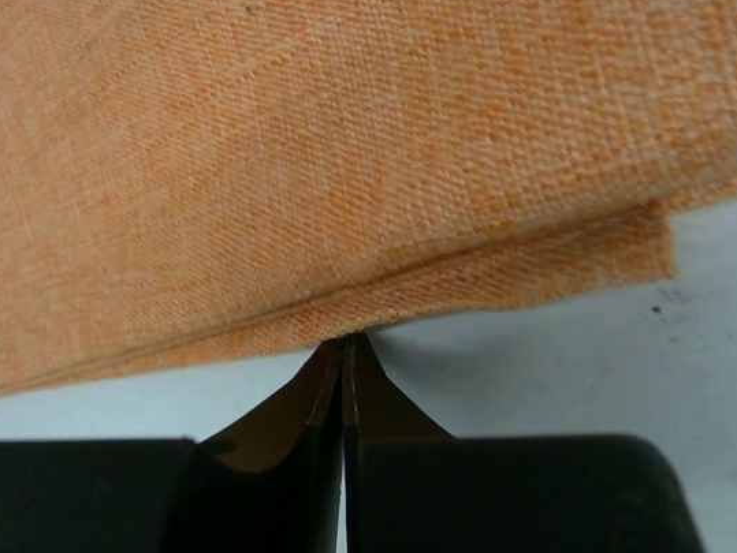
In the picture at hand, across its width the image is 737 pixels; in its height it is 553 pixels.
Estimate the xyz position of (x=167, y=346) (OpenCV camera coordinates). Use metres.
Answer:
(-0.065, 0.023, 0.175)

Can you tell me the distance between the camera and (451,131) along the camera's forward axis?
10.4 cm

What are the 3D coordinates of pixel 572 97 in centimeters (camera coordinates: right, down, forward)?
(3.4, -3.0, 9.1)

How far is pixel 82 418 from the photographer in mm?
239

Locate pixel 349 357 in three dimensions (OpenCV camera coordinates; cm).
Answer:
(-0.4, 1.8, 12.0)

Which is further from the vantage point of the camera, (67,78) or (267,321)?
(67,78)

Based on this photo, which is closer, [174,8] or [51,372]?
[174,8]

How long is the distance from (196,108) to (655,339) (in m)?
0.12

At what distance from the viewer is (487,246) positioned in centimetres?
11.0

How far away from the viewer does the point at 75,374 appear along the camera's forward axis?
214 mm

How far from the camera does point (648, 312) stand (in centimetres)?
11.1

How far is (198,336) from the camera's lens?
0.539ft

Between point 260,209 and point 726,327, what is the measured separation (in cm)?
10.4

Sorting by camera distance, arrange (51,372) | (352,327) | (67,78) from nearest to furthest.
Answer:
(352,327), (67,78), (51,372)

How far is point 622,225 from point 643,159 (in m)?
0.02

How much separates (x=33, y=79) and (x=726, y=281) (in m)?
0.22

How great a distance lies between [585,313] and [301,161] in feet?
0.24

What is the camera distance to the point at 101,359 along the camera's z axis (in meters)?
0.19

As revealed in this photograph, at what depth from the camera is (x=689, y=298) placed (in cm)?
10.7

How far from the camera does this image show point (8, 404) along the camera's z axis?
27.6 centimetres

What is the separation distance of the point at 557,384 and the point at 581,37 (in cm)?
7.4

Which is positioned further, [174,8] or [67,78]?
[67,78]

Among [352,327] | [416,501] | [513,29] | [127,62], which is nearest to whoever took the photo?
[416,501]
